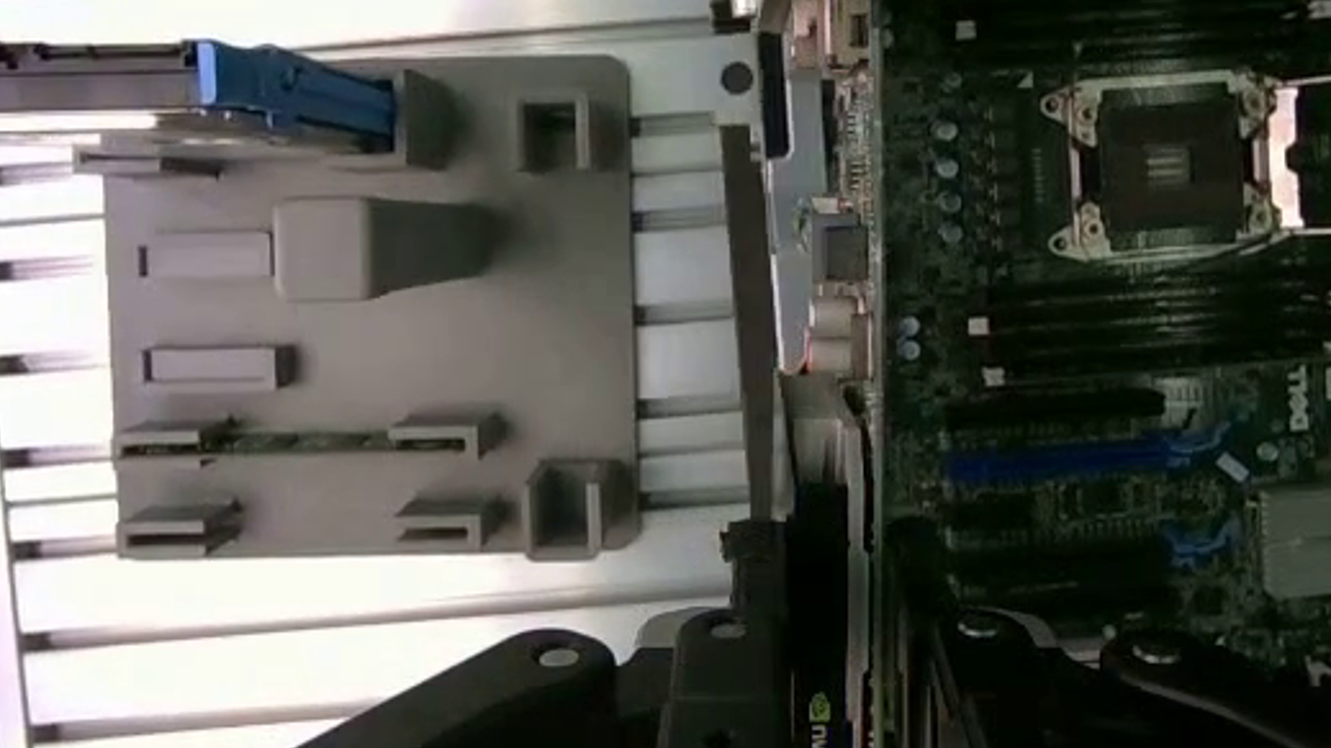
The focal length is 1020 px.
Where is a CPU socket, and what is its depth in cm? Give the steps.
Position in the image: (1170, 158)
Edges: (1071, 170), (1268, 159)
Apparent size = sqrt((1268 - 1071)^2 + (170 - 159)^2) = 197 px
Physical size ≈ 8.0 cm
Depth = focal length * physical size / apparent size = 1020 * 8.0 / 197 = 41.4 cm
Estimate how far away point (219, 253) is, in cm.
40.8
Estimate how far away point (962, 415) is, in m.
0.412
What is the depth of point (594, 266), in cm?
42.4
